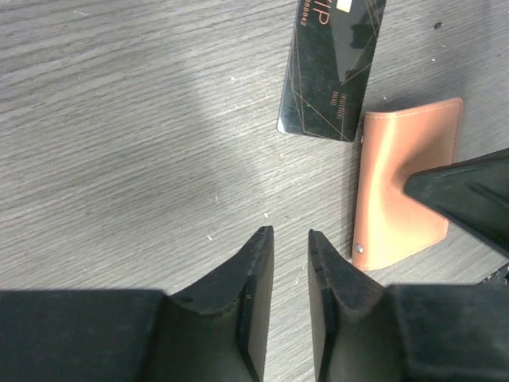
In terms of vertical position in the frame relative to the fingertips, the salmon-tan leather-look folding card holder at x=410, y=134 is further up.
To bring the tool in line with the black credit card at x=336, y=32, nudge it right.
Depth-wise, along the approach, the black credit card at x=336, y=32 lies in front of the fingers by 10.5 cm.
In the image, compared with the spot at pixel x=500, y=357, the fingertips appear higher.
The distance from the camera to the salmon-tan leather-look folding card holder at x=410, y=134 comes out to 20.4 cm.
